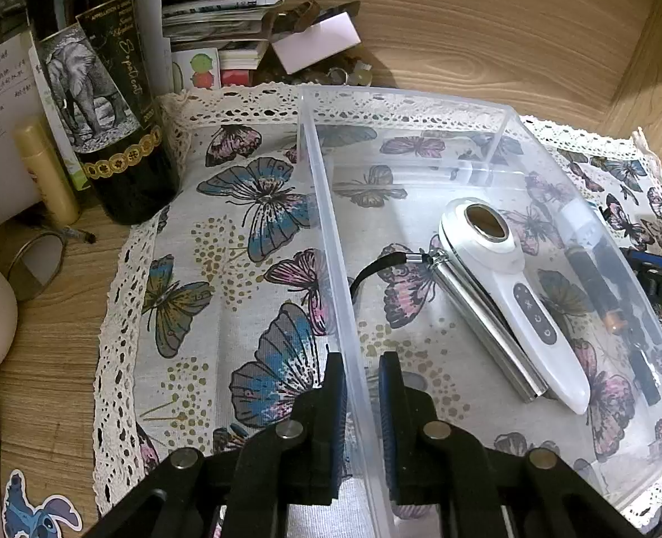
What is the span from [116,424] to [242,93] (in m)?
0.249

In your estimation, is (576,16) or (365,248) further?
(576,16)

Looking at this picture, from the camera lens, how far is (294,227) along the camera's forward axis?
225 millimetres

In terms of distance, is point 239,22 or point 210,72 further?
point 210,72

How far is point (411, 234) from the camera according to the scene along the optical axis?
23.0 cm

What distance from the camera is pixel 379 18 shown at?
0.970 ft

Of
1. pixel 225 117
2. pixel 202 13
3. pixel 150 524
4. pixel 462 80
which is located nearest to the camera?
pixel 150 524

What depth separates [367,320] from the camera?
18.9 centimetres

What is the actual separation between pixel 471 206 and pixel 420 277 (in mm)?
55

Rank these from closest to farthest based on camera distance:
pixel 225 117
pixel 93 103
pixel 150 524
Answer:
pixel 150 524 < pixel 93 103 < pixel 225 117

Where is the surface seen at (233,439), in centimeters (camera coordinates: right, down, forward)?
(-4.8, 8.1, 14.5)

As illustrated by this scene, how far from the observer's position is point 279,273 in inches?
8.01

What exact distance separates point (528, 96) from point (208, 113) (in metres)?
0.409

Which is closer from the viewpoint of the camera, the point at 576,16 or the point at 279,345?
the point at 279,345

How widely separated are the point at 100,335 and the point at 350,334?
168 mm

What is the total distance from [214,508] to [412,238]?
7.84 inches

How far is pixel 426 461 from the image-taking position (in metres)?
0.068

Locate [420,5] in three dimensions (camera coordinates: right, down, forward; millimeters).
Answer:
(88, -288, 283)

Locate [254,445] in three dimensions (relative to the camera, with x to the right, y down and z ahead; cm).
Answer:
(-1.9, 4.1, 7.2)

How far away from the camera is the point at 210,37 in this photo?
200mm

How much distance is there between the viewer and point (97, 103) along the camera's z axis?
153 millimetres

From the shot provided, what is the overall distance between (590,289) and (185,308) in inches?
11.04

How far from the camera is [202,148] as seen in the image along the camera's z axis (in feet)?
0.865
